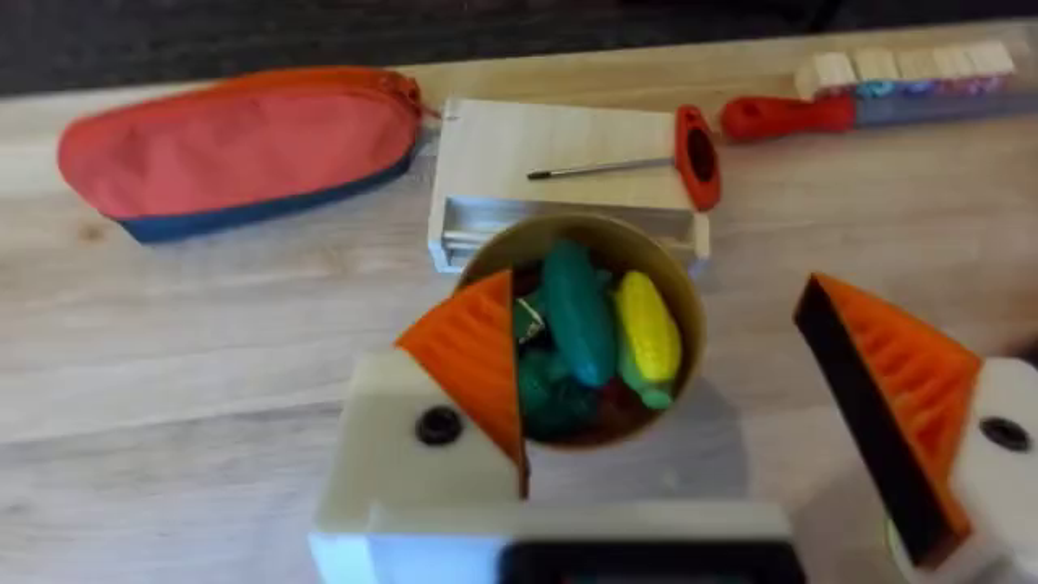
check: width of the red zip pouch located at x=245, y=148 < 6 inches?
Yes
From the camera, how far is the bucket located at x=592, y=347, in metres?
0.34 metres
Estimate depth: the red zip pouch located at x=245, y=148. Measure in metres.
0.43 metres
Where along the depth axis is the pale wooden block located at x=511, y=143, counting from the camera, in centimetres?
46 centimetres
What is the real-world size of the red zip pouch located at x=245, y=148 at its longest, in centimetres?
25 centimetres
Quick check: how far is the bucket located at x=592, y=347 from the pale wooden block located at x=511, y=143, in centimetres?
20 centimetres
